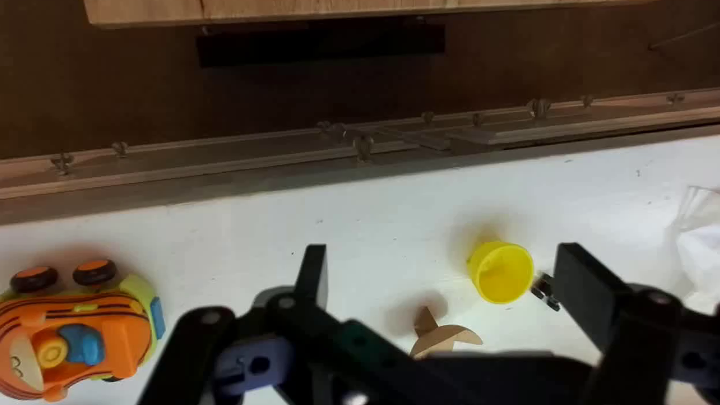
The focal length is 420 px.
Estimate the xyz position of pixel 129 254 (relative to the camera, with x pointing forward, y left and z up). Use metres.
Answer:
(0.357, 0.193, -0.044)

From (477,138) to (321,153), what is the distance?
22.6 centimetres

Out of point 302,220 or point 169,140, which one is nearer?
point 302,220

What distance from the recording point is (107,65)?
1.089m

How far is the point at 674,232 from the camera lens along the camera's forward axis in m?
0.454

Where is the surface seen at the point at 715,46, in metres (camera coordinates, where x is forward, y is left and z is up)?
(1.497, -1.262, 0.554)

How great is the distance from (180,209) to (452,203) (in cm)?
24.1

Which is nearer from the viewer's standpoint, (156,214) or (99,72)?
(156,214)

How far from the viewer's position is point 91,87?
43.08 inches

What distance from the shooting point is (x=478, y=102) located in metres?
1.325

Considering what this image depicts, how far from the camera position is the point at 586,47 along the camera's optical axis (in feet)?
4.501

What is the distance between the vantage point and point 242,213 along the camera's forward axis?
0.366m

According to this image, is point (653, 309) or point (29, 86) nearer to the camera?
point (653, 309)

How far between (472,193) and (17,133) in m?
1.208

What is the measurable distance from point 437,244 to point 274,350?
31.1 centimetres

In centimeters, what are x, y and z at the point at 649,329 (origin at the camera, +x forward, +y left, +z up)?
(9.5, -6.5, -2.9)

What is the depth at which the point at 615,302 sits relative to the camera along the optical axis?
4.86 inches

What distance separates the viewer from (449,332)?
400 mm

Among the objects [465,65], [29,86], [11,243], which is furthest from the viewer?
[465,65]

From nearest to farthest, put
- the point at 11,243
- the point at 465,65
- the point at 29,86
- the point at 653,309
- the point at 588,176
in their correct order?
the point at 653,309, the point at 11,243, the point at 588,176, the point at 29,86, the point at 465,65

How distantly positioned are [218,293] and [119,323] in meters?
0.084

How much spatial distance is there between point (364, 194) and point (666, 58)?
1.593 m

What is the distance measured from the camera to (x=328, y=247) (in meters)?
0.387
